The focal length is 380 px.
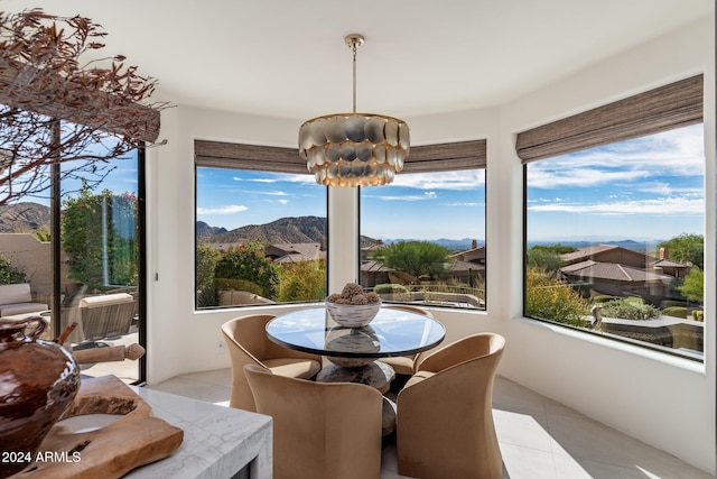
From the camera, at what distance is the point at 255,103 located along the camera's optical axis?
12.2 feet

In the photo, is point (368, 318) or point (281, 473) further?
point (368, 318)

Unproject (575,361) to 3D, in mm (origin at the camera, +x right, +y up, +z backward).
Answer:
(1722, -970, -3053)

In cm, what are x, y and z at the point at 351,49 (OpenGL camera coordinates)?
(-5, 130, -263)

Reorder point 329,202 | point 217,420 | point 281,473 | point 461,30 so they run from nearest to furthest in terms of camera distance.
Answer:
point 217,420 → point 281,473 → point 461,30 → point 329,202

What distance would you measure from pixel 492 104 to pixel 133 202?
3465mm

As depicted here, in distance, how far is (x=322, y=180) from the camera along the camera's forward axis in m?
2.56

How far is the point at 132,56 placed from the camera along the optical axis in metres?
2.75

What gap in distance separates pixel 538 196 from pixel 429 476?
2576 millimetres

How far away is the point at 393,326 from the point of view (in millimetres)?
2684

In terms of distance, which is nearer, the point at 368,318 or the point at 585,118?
the point at 368,318

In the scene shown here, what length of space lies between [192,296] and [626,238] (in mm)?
3855

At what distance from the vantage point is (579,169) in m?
3.20

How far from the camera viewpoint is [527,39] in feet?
8.20

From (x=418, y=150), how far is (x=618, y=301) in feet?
7.60

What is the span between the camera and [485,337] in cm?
247

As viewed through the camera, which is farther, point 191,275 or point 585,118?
point 191,275

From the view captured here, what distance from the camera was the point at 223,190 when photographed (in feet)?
13.6

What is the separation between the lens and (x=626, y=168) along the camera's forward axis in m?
2.88

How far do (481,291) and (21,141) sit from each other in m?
3.83

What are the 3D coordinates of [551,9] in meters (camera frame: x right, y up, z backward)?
(1.08, 1.29, -2.15)

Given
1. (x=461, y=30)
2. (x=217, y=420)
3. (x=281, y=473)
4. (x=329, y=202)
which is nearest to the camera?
(x=217, y=420)

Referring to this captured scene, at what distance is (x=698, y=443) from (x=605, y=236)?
1.45 m
